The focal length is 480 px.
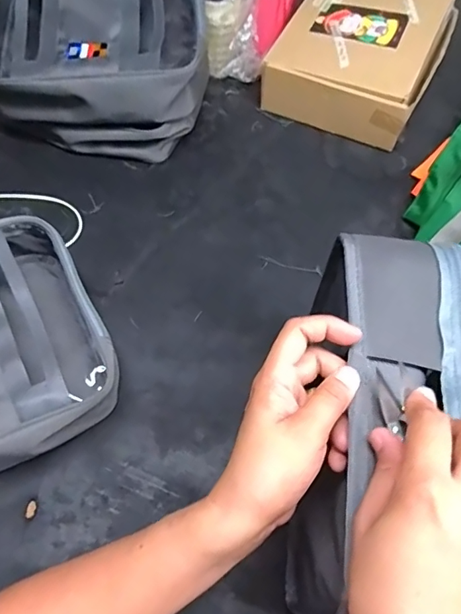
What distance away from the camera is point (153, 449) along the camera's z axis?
46.6 cm

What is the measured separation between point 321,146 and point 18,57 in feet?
1.353

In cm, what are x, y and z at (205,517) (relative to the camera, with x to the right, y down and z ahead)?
(-1.4, 11.9, 25.8)

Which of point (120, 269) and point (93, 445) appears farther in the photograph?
point (120, 269)

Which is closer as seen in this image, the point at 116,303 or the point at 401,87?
the point at 116,303

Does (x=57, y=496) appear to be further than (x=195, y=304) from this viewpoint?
No

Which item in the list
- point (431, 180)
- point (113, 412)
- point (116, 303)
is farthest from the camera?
point (431, 180)

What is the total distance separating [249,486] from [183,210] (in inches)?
18.16

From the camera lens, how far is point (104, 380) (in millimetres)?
436

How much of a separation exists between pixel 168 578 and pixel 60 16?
659 millimetres

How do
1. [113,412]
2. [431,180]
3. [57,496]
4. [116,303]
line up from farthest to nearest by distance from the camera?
[431,180] → [116,303] → [113,412] → [57,496]

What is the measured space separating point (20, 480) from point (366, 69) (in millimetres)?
667

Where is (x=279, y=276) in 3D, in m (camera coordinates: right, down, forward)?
(0.059, -0.035, 0.588)

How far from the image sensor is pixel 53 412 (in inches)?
16.06

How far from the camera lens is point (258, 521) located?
249 mm

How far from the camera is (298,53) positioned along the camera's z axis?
71.2 centimetres

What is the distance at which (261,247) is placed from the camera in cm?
61.4

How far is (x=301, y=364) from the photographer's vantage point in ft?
1.007

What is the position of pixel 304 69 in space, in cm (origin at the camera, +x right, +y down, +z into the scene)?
(10.0, -32.0, 69.4)

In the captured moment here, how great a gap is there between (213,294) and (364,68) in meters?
0.388

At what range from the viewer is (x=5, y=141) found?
67.7 centimetres

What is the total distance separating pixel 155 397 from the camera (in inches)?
19.32

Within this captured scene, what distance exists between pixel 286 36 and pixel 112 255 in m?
0.416
